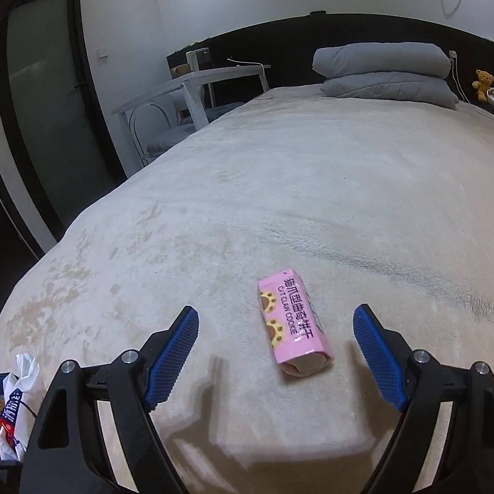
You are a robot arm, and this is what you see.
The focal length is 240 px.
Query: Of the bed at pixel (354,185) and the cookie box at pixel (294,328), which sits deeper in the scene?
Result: bed
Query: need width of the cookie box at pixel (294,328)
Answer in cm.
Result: 2.9
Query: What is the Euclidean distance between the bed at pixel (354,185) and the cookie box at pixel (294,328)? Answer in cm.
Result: 20.2
